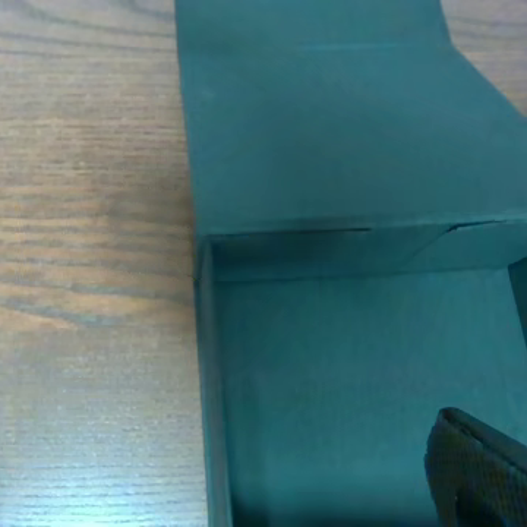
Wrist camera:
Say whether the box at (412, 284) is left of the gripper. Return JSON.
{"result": false}
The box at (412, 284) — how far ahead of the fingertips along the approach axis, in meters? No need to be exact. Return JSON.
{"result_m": 0.19}
